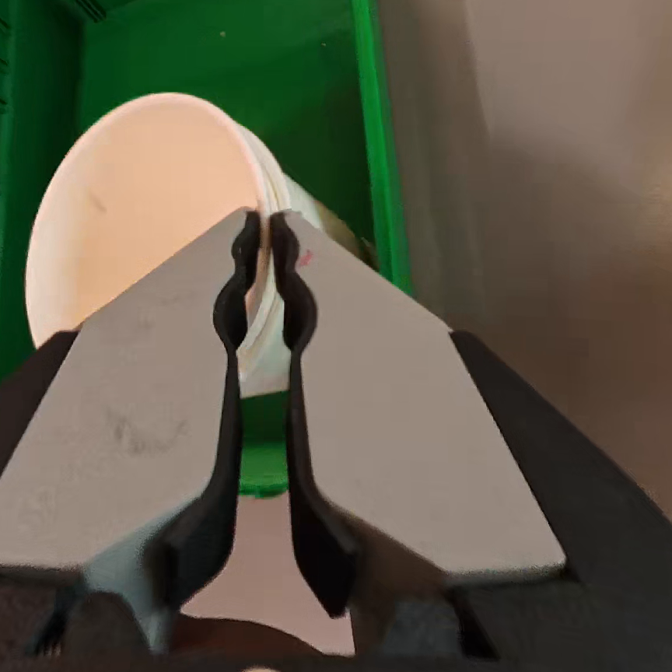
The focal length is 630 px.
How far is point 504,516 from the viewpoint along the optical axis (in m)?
0.074

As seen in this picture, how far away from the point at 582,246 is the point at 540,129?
0.175 ft

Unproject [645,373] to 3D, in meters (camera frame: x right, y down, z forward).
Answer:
(0.109, 0.011, 0.242)

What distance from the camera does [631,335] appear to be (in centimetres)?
24.5

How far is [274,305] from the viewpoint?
147mm

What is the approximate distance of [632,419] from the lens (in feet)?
0.793

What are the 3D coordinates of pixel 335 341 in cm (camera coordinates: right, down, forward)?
(-0.1, 0.0, 9.5)

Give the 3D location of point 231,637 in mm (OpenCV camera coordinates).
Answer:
(-46, 123, 273)

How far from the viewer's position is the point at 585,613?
0.218ft

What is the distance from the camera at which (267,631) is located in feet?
0.890

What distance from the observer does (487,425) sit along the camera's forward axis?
0.085m

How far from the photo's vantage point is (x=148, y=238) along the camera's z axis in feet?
0.562

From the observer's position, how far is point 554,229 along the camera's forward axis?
0.850ft
